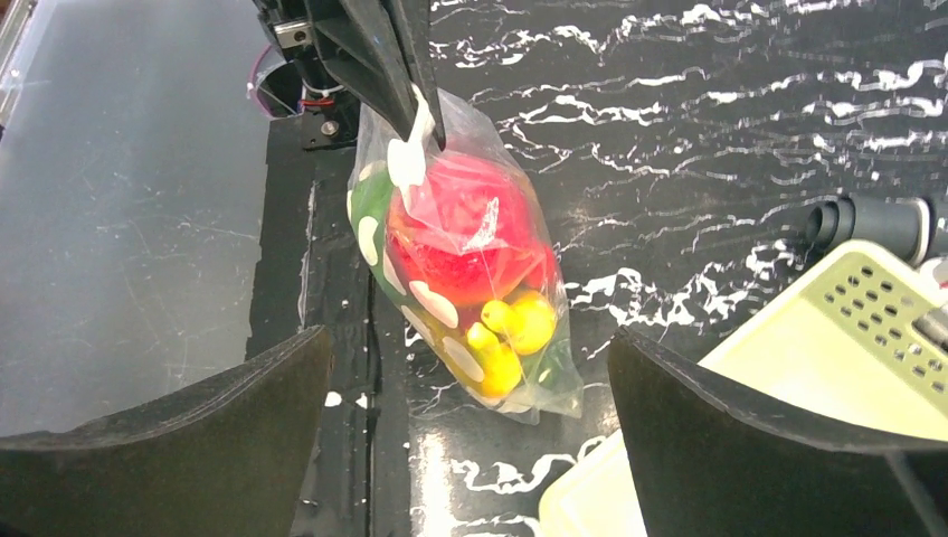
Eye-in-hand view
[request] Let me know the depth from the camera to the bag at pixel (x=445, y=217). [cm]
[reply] Roughly 20.6 cm
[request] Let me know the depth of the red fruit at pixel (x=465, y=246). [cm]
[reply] Roughly 20.7 cm
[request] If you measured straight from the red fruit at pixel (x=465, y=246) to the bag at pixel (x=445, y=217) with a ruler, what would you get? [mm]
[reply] Roughly 15 mm
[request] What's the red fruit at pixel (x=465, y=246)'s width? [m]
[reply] Roughly 0.068 m
